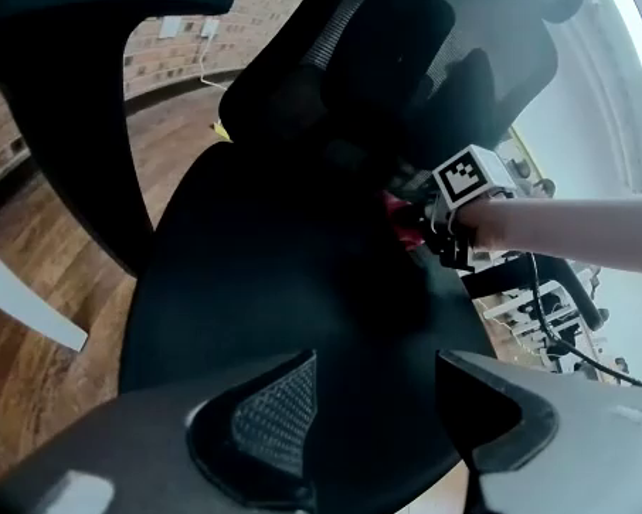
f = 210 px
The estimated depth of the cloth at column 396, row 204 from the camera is 35.5 cm.
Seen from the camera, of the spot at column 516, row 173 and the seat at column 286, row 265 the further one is the spot at column 516, row 173.
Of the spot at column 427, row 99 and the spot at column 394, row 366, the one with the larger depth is the spot at column 427, row 99.
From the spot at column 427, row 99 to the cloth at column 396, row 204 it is 18.9 cm.
